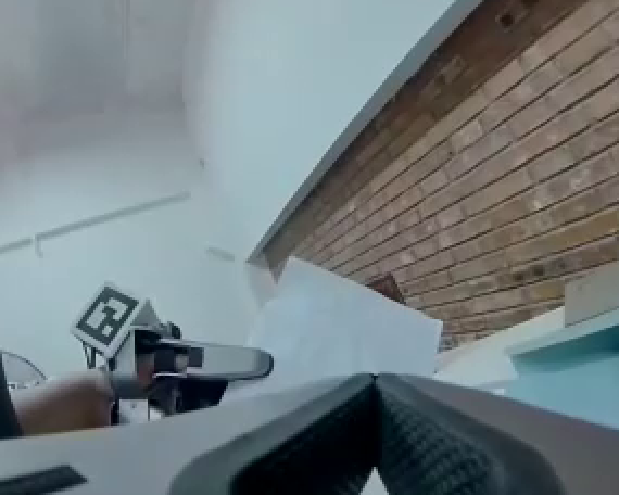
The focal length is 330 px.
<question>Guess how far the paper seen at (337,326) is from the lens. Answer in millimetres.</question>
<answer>~325 mm</answer>
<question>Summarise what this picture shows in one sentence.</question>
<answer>A tilted view from a gripper's camera shows its dark fingertips at the bottom, a white sheet, a hand holding another gripper with a square marker on it, and a brick wall beside white walls.</answer>
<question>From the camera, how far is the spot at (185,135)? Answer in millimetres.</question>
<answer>~2715 mm</answer>
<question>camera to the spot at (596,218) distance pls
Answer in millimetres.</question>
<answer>~537 mm</answer>
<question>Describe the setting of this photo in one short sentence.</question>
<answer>It is an indoor room with white walls and an area of exposed brick.</answer>
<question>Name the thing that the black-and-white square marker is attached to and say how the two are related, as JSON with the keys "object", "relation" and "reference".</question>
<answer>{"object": "black-and-white square marker", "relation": "attached to", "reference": "hand-held gripper device"}</answer>
